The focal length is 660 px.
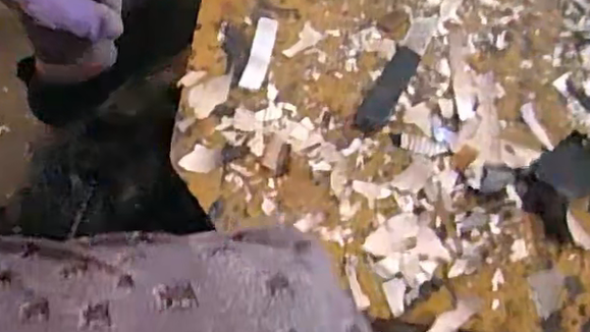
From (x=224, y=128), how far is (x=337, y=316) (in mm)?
247

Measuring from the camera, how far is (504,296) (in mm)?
439

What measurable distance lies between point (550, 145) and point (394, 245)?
0.136m

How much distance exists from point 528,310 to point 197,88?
272 mm

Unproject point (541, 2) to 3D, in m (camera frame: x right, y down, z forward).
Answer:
(0.190, -0.126, 0.513)

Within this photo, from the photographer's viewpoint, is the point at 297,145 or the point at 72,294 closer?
the point at 72,294

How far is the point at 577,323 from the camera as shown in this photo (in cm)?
43.5

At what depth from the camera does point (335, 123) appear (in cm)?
47.4

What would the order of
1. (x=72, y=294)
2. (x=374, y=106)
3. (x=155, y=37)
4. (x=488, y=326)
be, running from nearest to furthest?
(x=72, y=294) → (x=488, y=326) → (x=374, y=106) → (x=155, y=37)

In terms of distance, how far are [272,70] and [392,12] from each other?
0.105 metres

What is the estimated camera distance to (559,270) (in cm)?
44.5

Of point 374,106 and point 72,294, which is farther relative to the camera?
point 374,106

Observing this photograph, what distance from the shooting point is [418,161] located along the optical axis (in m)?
0.466

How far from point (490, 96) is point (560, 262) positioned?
0.125m

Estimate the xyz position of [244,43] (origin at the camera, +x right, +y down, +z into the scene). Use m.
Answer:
(-0.039, -0.093, 0.497)

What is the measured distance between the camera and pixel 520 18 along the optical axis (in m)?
0.508

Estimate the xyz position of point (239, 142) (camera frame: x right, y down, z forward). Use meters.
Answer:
(-0.039, -0.017, 0.470)

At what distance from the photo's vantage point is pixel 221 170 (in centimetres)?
46.3

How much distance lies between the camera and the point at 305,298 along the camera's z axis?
243 mm

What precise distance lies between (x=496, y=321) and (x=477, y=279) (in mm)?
28

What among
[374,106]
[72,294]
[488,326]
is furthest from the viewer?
[374,106]

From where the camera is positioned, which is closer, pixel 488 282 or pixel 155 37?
pixel 488 282

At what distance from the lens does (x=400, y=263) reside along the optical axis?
0.443m
